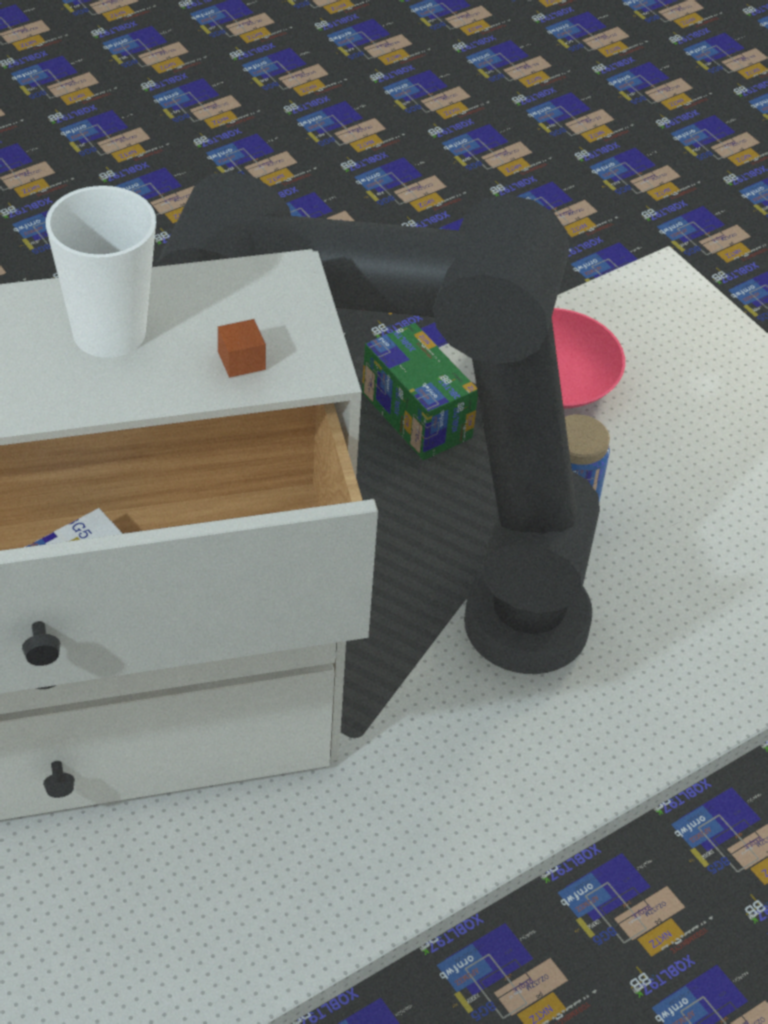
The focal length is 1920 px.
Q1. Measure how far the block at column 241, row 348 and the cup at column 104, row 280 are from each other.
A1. 0.4 feet

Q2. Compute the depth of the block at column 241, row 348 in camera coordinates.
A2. 4.7 feet

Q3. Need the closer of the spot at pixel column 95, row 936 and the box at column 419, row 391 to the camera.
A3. the spot at pixel column 95, row 936

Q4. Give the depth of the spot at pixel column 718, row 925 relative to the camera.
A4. 9.0 feet

